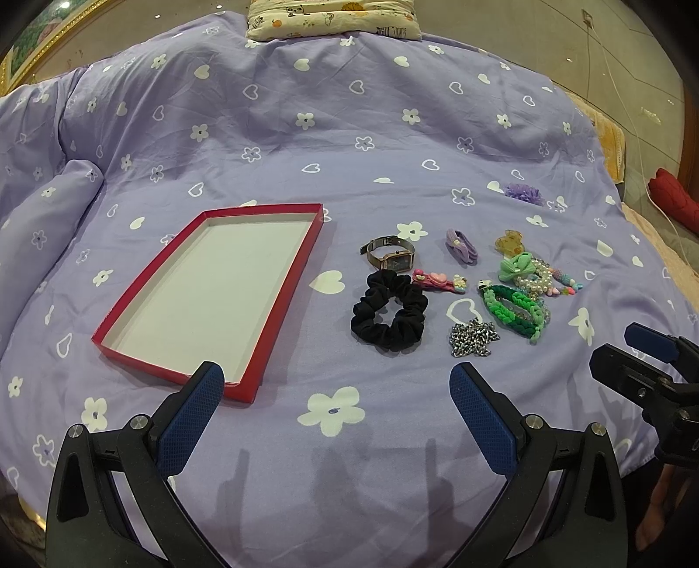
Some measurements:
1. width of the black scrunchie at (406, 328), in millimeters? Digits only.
55
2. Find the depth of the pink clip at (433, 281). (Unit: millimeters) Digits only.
261
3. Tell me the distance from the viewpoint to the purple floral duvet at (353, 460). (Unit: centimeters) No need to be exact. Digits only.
13
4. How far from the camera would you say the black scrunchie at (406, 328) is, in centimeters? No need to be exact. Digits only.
20
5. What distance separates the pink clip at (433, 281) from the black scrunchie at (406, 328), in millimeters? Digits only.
83
